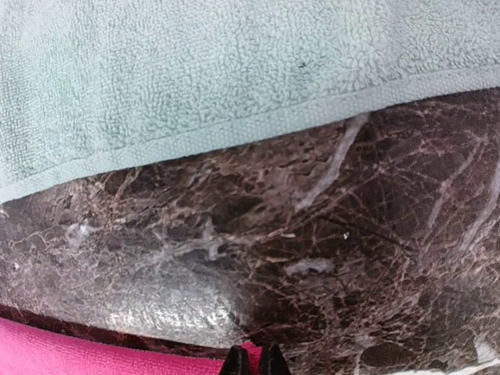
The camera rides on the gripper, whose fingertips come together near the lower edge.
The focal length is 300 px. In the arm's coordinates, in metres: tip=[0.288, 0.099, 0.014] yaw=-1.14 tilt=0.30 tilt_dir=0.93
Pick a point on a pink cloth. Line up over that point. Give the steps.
Pink cloth: pixel (39, 371)
Going straight down, the gripper lands at: (253, 357)
Offset right in the picture ~ -0.118 m
Offset up in the picture ~ -0.039 m
Picture right, in the arm's axes = (cos(yaw), sin(yaw)) = (cos(-1.14), sin(-1.14)) = (0.418, -0.909)
Picture up, in the arm's axes = (-sin(yaw), cos(yaw)) = (0.909, 0.418)
Move = offset right * picture right + offset up * picture up = -0.118 * (0.418, -0.909) + (-0.039) * (0.909, 0.418) = (-0.085, 0.091) m
New position = tip + move = (0.288, 0.099) + (-0.085, 0.091) = (0.203, 0.190) m
Distance to move = sqrt((-0.085)**2 + 0.091**2) = 0.125 m
Lined up before moving (within 0.02 m)? 0.125 >= 0.02, so no
